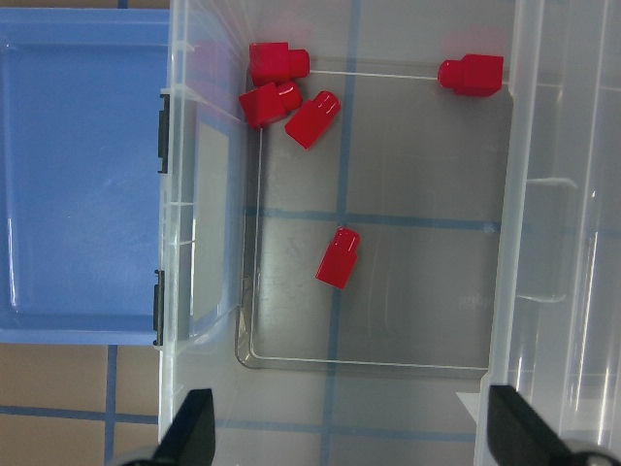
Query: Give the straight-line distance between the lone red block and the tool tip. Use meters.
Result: 0.288 meters
